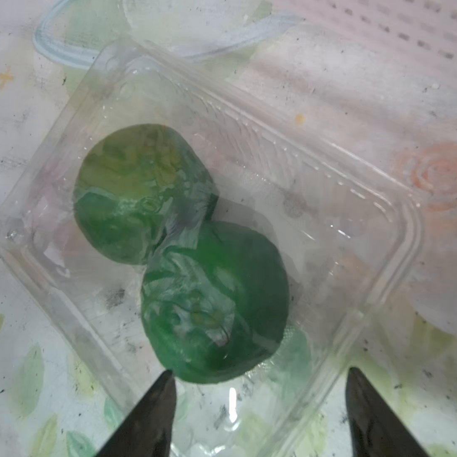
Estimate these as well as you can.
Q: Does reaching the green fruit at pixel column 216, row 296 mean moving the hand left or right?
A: left
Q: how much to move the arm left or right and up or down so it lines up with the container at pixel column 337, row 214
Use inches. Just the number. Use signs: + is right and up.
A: (1.8, 0.7)
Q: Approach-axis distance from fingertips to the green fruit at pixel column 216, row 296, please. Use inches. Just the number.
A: 1.2
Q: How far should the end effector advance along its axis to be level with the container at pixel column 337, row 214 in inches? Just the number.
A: 3.4
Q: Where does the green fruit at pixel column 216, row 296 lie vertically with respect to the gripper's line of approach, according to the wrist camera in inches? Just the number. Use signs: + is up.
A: 0.3
